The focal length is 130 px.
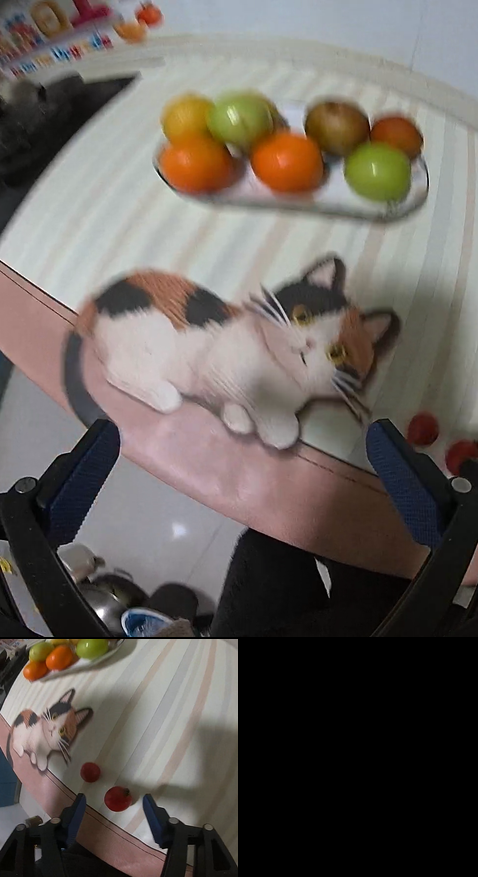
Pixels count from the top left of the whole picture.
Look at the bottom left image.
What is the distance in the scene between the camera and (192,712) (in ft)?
0.483

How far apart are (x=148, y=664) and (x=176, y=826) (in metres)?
0.233

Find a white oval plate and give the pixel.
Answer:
(114, 647)

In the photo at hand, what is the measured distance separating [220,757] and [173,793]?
0.087m

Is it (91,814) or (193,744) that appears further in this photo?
(91,814)

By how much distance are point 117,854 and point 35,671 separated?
40.8cm

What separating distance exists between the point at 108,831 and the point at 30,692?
393mm

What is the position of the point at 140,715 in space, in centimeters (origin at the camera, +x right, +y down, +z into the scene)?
(3.0, -5.9, 16.7)

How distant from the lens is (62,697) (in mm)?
211

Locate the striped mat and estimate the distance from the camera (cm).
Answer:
[175,707], 15.4 cm

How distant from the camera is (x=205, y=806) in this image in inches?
5.20

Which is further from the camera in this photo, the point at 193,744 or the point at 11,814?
the point at 11,814

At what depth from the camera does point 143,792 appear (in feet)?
0.518

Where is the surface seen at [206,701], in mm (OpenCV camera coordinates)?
(133, -87, 141)

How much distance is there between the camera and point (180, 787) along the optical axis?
14.5 centimetres

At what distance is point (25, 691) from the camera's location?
26.8 centimetres

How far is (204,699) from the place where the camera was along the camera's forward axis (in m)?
0.142

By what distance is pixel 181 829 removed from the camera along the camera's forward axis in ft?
0.215

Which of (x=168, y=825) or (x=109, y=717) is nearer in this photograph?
(x=168, y=825)
